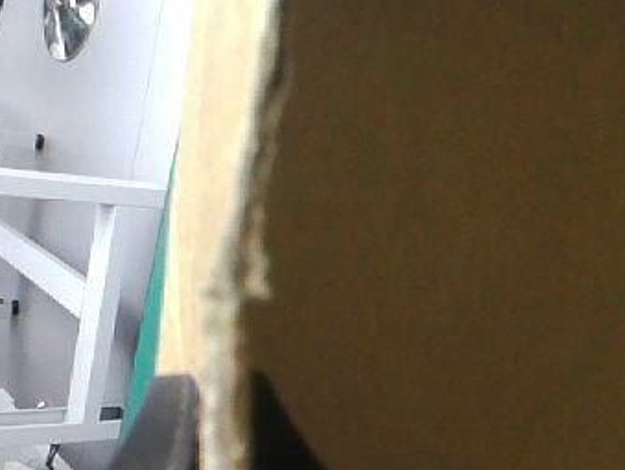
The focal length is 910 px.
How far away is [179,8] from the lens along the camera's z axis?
8.120 feet

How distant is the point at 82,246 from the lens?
2.744m

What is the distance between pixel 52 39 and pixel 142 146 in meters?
0.847

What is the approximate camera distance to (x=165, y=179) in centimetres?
246.7

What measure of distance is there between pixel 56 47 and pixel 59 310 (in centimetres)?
94.5

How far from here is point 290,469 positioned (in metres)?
0.092

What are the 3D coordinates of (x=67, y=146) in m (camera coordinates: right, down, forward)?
(-0.822, -0.298, 2.989)

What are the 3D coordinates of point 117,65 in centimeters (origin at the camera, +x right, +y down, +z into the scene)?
(-59.9, -52.4, 274.4)

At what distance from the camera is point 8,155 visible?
10.823 ft

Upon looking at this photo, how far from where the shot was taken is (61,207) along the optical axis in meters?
2.893

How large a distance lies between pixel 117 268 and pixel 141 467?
7.577 feet

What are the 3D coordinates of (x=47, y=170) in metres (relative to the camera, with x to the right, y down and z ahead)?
(-0.924, -0.225, 3.098)

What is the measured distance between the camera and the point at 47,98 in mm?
3152

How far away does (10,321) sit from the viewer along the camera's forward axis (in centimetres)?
322.6

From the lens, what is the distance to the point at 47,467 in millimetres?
2456
